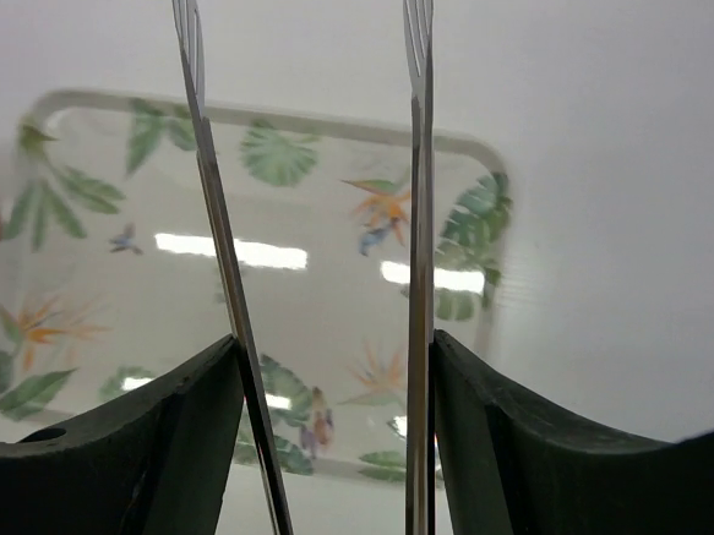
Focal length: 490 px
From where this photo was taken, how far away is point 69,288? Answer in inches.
17.1 inches
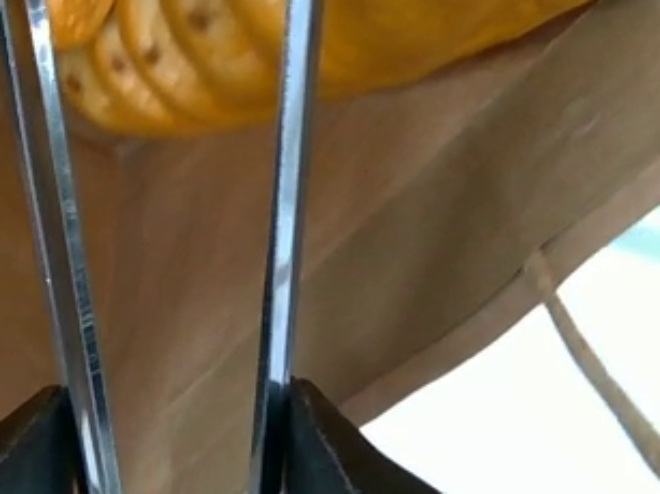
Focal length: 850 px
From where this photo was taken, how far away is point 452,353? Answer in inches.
6.8 inches
